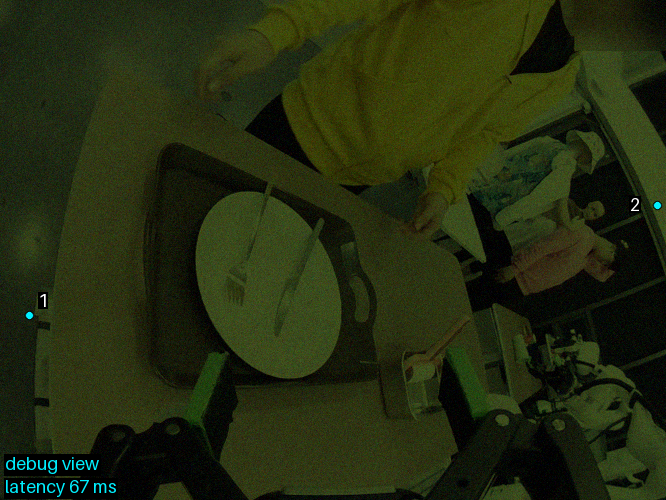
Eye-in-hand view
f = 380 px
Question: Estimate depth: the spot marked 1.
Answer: 33.0 in or so.

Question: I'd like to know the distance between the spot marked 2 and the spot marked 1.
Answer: About 213.0 in apart.

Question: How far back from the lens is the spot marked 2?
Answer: Around 129.4 in.

